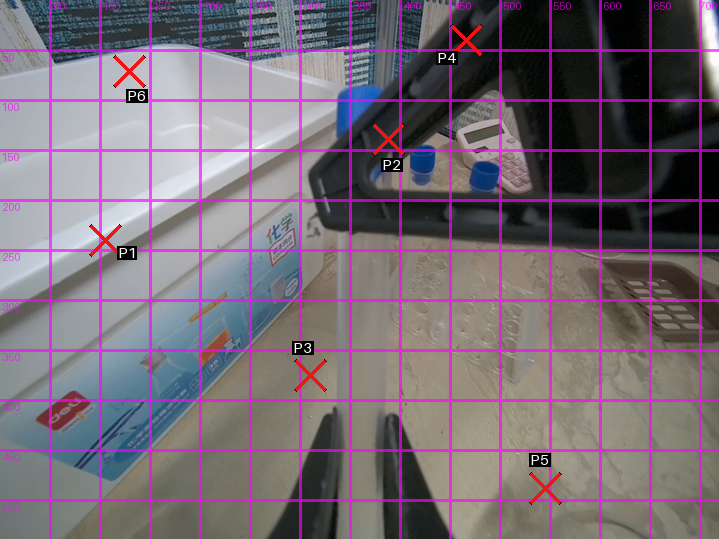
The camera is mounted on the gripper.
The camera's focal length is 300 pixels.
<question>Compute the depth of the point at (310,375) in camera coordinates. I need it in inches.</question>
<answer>10.3 inches</answer>
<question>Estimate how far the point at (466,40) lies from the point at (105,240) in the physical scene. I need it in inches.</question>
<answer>5.3 inches</answer>
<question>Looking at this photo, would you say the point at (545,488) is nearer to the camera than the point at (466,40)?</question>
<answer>No</answer>
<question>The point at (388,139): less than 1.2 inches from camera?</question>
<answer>No</answer>
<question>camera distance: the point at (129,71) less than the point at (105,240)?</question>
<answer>No</answer>
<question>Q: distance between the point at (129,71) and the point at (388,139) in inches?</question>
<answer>13.3 inches</answer>
